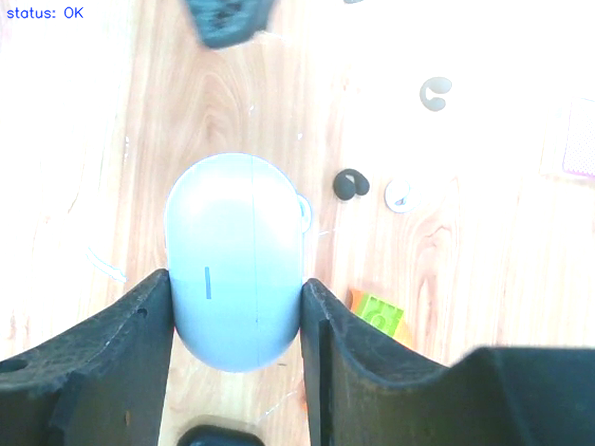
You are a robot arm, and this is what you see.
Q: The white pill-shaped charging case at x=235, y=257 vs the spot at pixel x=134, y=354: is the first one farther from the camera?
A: Yes
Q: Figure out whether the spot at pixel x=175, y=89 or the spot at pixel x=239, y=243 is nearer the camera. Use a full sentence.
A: The spot at pixel x=239, y=243 and the spot at pixel x=175, y=89 differ in depth, and the closer of them is the spot at pixel x=239, y=243.
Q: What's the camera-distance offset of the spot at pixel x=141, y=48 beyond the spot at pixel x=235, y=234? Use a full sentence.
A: From the camera, the spot at pixel x=141, y=48 is more distant than the spot at pixel x=235, y=234 by 16.5 cm.
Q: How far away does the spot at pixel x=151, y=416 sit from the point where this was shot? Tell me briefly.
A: The depth of the spot at pixel x=151, y=416 is 11.2 cm.
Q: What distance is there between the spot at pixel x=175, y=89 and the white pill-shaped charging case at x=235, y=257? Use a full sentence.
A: The Euclidean distance from the spot at pixel x=175, y=89 to the white pill-shaped charging case at x=235, y=257 measures 20.9 cm.
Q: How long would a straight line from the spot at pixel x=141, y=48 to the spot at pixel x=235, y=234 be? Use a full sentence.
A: The spot at pixel x=141, y=48 and the spot at pixel x=235, y=234 are 21.9 cm apart.
